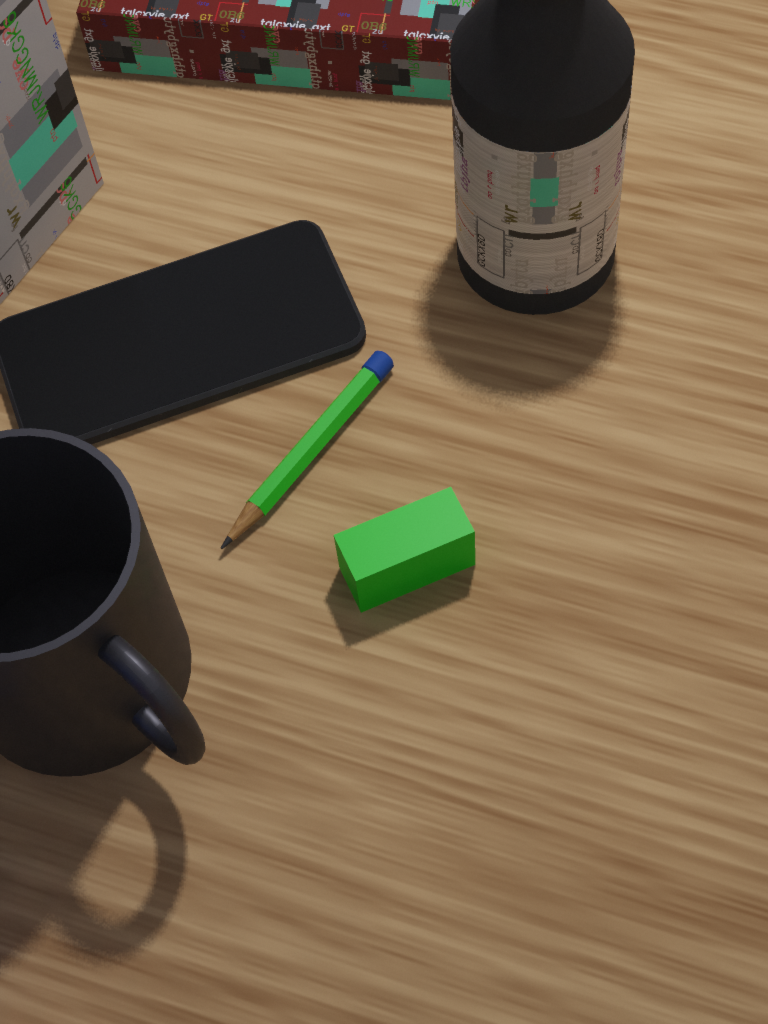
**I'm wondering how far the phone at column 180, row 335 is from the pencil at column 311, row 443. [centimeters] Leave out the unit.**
8.0

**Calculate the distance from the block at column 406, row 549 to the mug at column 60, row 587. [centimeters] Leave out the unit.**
14.0

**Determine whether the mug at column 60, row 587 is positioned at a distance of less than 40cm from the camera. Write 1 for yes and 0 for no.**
0

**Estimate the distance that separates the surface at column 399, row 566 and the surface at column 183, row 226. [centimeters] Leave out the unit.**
21.1

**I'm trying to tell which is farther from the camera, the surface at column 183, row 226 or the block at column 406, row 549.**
surface at column 183, row 226

